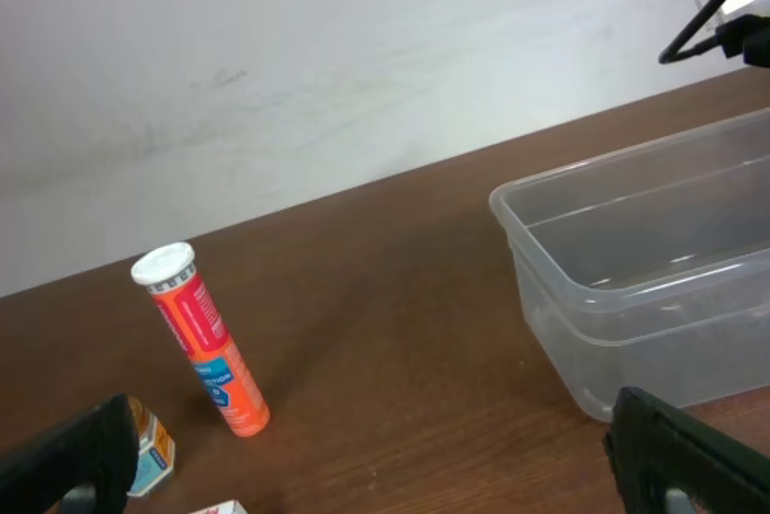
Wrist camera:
Were the container at (683, 236) exchanged with an item placed at the very middle of the picture, in which direction, left or right, would the container at (683, 236) be carried?
left
Is the white cap at (166, 259) in the direction the gripper goes when it moves left in the camera image?
yes
Which half of the photo could you skip when looking for the container at (683, 236), left or right?
left
